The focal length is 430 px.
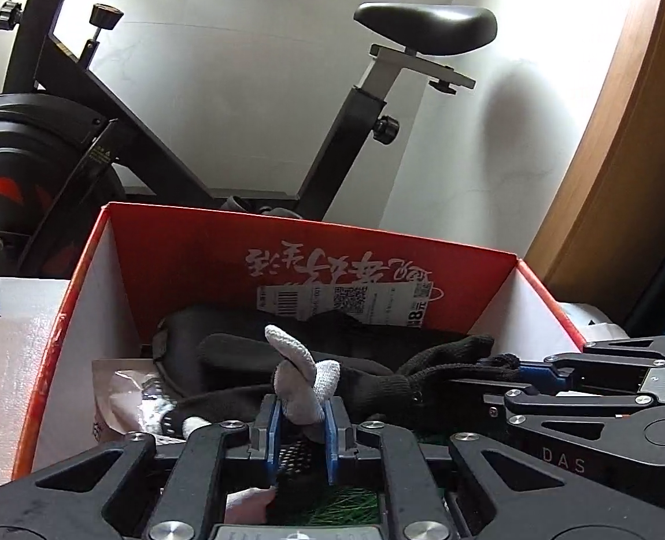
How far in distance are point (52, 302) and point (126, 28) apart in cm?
74.1

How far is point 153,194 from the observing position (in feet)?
2.447

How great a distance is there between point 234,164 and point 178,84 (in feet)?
0.795

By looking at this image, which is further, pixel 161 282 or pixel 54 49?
pixel 54 49

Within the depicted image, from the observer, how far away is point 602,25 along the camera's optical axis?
1.593ft

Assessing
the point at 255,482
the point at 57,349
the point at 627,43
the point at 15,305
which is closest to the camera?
the point at 255,482

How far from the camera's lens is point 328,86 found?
3.150 ft

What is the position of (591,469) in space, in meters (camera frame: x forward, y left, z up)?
(0.112, -0.087, -0.063)

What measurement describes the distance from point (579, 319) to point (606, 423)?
508mm

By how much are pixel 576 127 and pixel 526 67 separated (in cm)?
18.2

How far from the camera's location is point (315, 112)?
99.0 cm

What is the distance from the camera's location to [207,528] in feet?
0.188

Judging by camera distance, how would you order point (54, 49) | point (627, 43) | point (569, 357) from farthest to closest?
point (54, 49) > point (627, 43) > point (569, 357)

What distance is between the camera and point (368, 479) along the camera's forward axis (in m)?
0.091

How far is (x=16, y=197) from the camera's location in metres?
0.622

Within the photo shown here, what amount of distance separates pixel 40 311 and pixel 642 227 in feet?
2.720

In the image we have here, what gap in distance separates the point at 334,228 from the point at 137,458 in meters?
0.217

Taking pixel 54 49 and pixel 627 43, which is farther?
pixel 54 49

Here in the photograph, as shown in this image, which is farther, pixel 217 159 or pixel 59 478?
pixel 217 159

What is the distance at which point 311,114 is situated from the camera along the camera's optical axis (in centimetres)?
99.2

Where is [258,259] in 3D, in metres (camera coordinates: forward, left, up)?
(0.275, 0.047, 0.007)

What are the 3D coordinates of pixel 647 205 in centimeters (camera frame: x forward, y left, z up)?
(56.1, -51.3, 11.5)

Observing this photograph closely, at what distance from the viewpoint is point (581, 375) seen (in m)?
0.192
